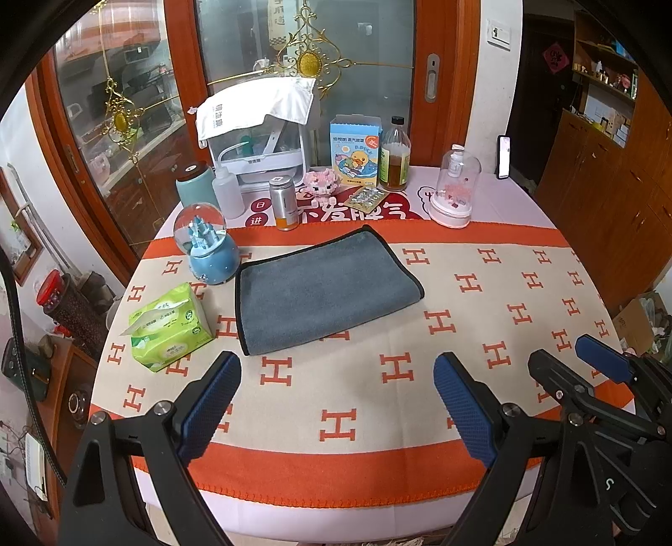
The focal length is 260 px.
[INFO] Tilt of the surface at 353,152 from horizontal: 90°
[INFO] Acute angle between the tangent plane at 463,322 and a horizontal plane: 0°
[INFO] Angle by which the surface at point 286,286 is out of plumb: 89°
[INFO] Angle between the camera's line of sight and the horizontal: 49°
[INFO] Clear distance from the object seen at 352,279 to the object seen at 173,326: 0.04 m
